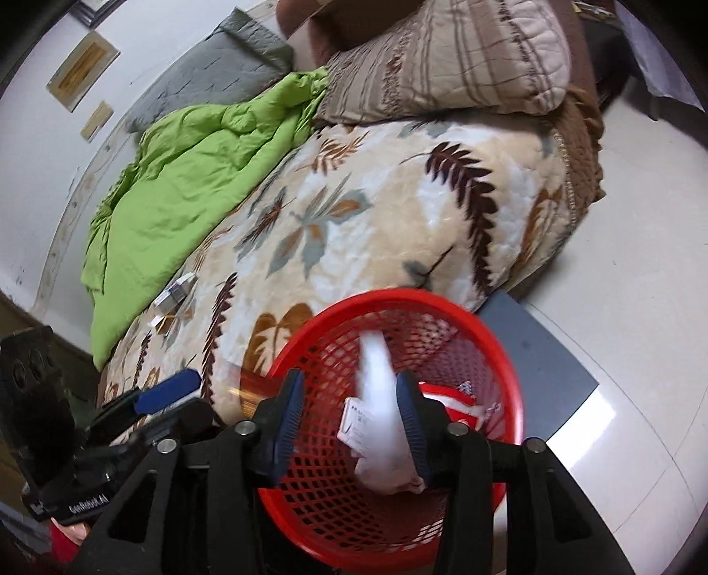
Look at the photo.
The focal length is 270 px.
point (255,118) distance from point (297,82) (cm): 15
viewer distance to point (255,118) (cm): 57
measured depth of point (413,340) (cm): 24
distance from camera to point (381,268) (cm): 26
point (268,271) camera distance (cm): 34
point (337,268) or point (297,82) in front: point (337,268)
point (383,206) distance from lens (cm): 28
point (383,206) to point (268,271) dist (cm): 17
